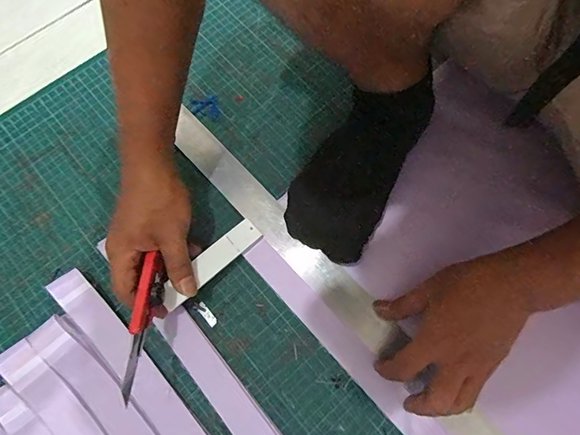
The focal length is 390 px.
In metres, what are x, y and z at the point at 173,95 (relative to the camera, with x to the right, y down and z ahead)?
(-0.099, -0.104, 0.333)

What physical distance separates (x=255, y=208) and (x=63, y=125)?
0.807 feet

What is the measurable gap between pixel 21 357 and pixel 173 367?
0.134m

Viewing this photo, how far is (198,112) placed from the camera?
1.510ft

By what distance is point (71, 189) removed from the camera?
43.5cm

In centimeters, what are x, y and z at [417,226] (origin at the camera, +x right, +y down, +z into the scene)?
(12.9, 0.9, 38.4)

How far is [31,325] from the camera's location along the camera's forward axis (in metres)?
0.392

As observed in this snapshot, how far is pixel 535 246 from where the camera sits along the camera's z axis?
0.291 meters

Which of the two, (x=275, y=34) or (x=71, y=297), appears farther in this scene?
(x=275, y=34)

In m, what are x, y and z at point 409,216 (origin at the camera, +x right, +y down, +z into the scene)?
(0.123, -0.002, 0.391)

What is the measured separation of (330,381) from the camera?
0.376 meters

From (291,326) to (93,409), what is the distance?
194 mm

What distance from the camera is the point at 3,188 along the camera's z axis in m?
0.433

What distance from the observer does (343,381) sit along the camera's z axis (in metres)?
0.375

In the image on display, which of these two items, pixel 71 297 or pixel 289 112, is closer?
pixel 71 297

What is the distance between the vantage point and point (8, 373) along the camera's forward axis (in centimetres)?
35.4

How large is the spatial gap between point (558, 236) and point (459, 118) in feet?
0.480

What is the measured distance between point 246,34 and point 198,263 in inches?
11.90

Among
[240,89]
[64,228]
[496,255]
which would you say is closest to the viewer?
[496,255]

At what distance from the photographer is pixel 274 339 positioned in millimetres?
388

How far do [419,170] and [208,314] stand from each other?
0.260 metres

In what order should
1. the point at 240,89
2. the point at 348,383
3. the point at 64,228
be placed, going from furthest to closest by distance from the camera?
the point at 240,89 → the point at 64,228 → the point at 348,383

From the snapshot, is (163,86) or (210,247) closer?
(163,86)
